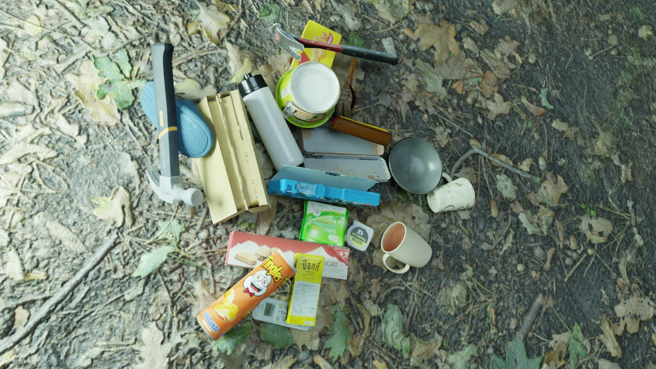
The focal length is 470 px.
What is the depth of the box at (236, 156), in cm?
99.7
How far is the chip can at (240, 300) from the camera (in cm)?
95.8
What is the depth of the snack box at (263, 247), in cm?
103.8
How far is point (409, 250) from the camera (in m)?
1.087
